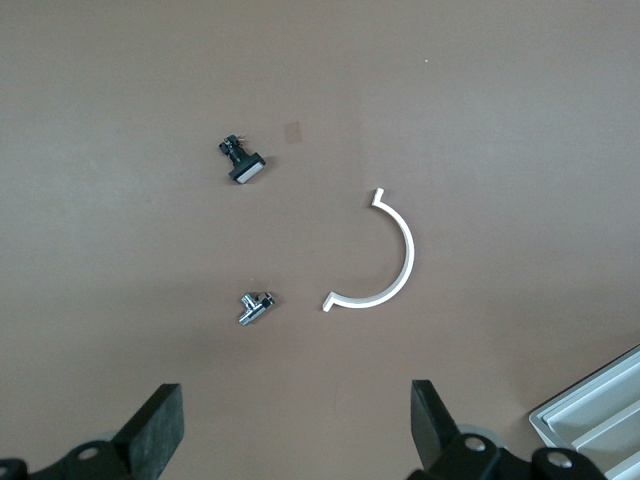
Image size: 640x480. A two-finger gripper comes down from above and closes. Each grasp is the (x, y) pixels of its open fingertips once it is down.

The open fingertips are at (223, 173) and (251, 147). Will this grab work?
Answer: Yes

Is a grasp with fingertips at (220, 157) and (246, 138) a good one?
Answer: Yes

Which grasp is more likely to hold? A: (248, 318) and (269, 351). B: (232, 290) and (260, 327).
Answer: B

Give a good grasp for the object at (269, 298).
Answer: [[242, 288], [264, 318]]

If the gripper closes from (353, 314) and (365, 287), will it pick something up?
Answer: Yes

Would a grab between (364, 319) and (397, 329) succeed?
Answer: No

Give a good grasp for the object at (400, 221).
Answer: [[393, 268], [412, 277]]

